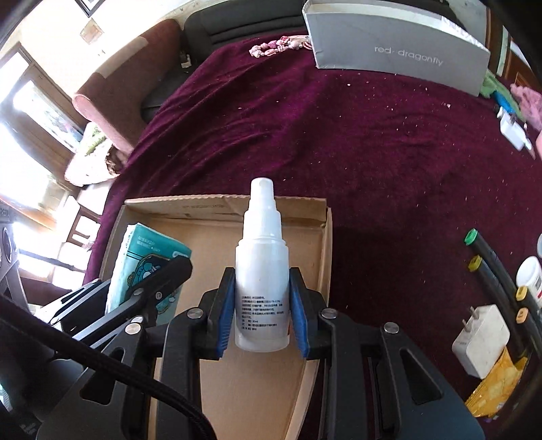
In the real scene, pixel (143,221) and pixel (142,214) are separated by 0.8 centimetres, point to point.
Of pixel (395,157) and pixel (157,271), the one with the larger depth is pixel (395,157).
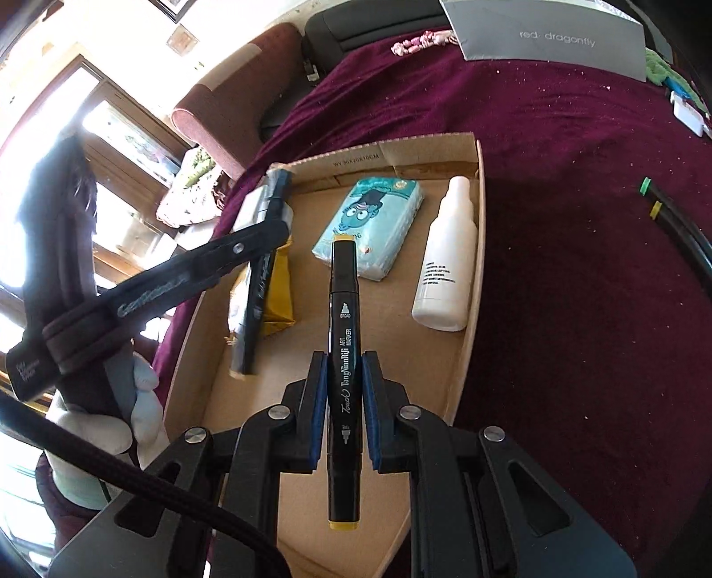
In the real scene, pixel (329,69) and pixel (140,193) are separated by 234.2 centimetres, point to point.
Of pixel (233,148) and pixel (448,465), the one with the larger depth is pixel (233,148).
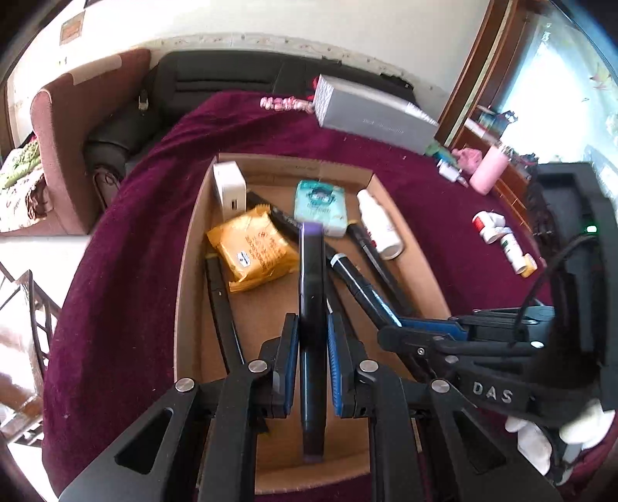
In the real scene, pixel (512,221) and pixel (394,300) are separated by 57.5 centimetres, point to point.
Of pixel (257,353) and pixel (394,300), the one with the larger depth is pixel (394,300).
